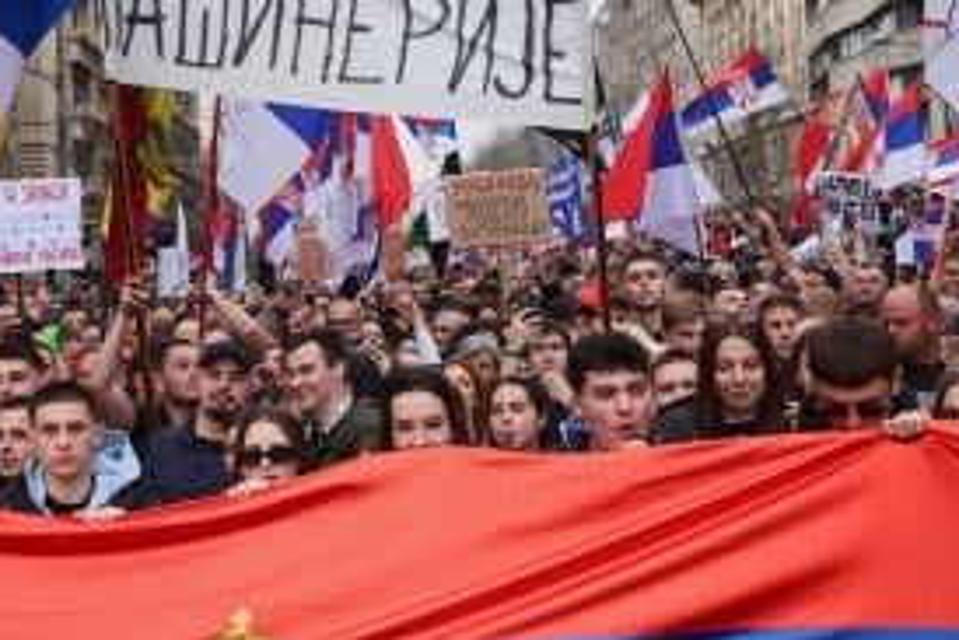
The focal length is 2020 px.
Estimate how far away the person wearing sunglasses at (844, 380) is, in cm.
536.3
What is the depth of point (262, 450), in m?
6.01
